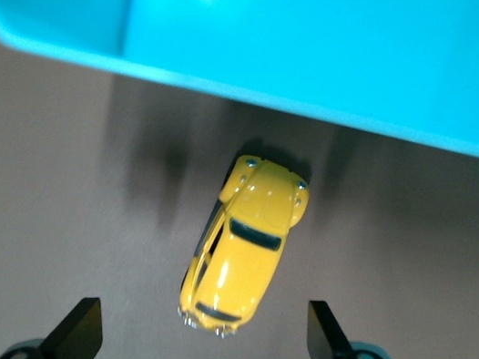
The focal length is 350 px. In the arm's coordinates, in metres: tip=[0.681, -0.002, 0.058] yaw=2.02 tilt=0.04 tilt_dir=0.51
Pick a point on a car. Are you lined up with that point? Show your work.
Car: pixel (244, 254)
Where the gripper would land: (210, 282)
Gap right in the picture ≈ 0.019 m
Gap up in the picture ≈ 0.015 m
Picture right, in the arm's axes = (cos(yaw), sin(yaw)) = (cos(2.02), sin(2.02)) = (-0.434, 0.901)
Picture up, in the arm's axes = (-sin(yaw), cos(yaw)) = (-0.901, -0.434)
Move = gap right × picture right + gap up × picture up = 0.019 × (-0.434, 0.901) + 0.015 × (-0.901, -0.434) = (-0.022, 0.011) m
New position = tip + move = (0.681, -0.002) + (-0.022, 0.011) = (0.659, 0.009) m
Distance to move = √((-0.022)² + 0.011²) = 0.025 m
Lined up (within 0.02 m)? 0.025 ≥ 0.02, so no
